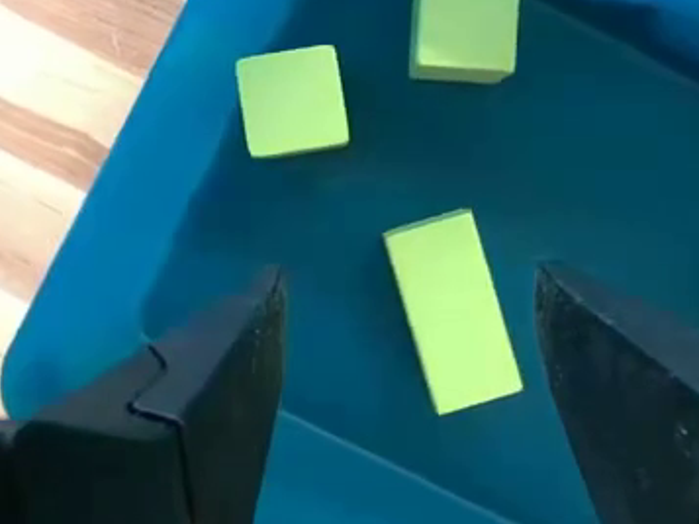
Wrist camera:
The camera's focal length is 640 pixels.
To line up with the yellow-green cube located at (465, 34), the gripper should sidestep right.
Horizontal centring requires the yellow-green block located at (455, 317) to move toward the left.
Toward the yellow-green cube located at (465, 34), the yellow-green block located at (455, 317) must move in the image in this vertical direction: up.
